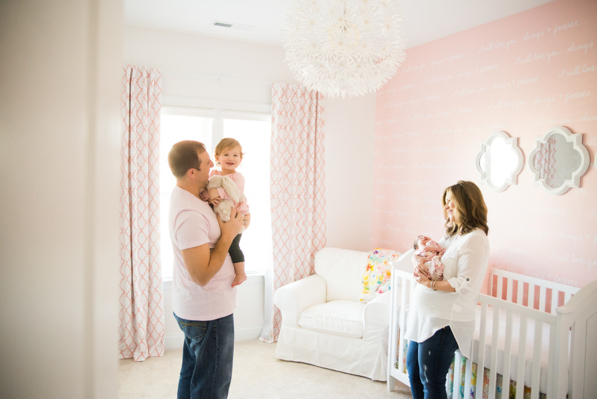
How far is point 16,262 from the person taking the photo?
0.32 m

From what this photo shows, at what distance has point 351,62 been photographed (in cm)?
197

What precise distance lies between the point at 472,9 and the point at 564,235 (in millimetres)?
1685

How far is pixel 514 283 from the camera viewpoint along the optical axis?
2824 mm

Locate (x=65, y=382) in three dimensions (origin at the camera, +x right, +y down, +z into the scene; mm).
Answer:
(-219, 172, 362)

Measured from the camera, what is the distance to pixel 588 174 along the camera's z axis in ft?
7.77

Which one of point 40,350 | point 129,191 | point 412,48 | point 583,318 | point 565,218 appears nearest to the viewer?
point 40,350

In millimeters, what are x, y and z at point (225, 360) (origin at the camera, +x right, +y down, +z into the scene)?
(-292, 646, 1549)

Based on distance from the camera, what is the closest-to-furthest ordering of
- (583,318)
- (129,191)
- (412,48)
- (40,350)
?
(40,350)
(583,318)
(129,191)
(412,48)

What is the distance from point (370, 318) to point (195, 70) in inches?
99.7

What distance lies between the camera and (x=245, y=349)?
11.2 ft

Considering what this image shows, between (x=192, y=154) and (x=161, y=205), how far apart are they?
6.85 feet

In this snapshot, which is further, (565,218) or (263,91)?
(263,91)

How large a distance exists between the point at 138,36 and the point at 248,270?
7.40 ft

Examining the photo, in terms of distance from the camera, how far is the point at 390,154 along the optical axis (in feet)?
13.0

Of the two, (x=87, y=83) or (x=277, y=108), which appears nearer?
(x=87, y=83)

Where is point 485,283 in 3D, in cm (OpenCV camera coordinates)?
(143, 64, 293)

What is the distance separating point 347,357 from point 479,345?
3.69 feet

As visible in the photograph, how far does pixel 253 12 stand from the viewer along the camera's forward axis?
2.90 metres

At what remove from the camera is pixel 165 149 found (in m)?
3.39

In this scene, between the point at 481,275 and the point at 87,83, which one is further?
the point at 481,275

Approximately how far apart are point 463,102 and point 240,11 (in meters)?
1.93

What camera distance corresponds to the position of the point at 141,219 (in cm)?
317
